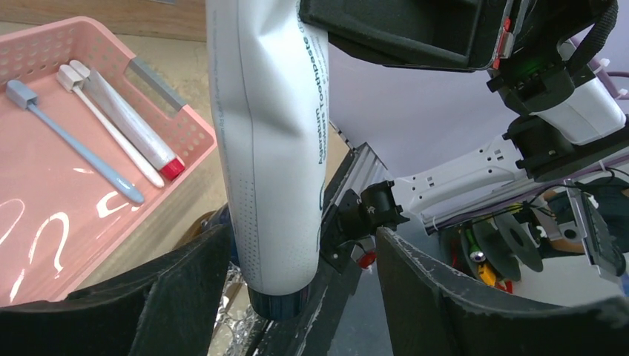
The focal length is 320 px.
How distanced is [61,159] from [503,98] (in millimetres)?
460

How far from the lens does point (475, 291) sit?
75mm

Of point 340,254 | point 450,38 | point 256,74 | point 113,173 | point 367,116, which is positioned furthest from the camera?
point 367,116

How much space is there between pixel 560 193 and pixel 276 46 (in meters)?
0.875

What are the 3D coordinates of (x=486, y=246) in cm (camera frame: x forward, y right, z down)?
(85.0, 44.9, 17.9)

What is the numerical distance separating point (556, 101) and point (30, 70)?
20.95 inches

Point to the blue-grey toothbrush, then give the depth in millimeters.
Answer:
(81,150), 376 millimeters

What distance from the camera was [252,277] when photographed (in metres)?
0.116

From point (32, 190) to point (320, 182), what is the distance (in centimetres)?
38.0

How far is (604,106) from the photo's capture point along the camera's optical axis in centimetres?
33.4

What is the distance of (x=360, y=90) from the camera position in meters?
0.784

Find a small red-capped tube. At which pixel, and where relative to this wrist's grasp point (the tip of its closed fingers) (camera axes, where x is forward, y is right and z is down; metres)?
(137, 133), offset (0.262, -0.226, -0.083)

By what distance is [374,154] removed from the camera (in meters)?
0.875

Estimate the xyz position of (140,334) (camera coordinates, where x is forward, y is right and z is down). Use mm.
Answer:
(70, -39, 34)

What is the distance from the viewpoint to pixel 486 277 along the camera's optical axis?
0.852 meters

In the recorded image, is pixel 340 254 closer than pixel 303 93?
No

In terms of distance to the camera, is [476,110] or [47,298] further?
[476,110]

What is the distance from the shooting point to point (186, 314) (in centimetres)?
9.4

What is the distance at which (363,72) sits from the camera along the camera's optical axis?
755 millimetres
